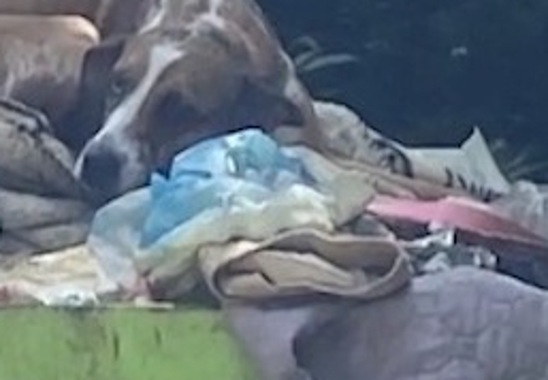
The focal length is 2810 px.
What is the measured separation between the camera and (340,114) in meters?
4.12

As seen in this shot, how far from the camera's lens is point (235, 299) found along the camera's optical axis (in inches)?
103

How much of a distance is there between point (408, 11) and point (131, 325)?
684 centimetres

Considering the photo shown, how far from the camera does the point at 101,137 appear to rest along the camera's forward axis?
4.25 meters

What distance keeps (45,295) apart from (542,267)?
0.50 metres

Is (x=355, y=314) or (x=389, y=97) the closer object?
(x=355, y=314)

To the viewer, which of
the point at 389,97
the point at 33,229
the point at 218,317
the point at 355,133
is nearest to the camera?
the point at 218,317

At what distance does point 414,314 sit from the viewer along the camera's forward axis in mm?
2616

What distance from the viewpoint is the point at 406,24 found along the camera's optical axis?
9.32 meters

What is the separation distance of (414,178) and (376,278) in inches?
39.0

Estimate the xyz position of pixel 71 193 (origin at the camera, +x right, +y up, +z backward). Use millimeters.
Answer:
(-235, -4, -3257)

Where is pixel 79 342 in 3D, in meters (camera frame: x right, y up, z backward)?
(-0.18, -0.14, -2.59)

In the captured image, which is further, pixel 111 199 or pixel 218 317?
pixel 111 199

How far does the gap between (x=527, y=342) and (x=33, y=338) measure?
0.46m

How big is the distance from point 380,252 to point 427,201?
524mm

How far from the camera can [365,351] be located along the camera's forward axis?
262cm

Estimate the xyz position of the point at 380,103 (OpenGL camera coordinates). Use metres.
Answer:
(0.34, 0.28, -9.00)

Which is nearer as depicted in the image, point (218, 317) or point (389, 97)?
point (218, 317)

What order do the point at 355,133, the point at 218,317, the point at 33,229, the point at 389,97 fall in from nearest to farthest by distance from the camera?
1. the point at 218,317
2. the point at 33,229
3. the point at 355,133
4. the point at 389,97

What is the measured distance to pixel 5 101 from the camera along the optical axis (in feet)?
12.3

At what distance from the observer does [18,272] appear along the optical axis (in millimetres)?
2882

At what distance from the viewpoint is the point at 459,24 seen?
30.0ft

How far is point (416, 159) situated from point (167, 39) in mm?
1526
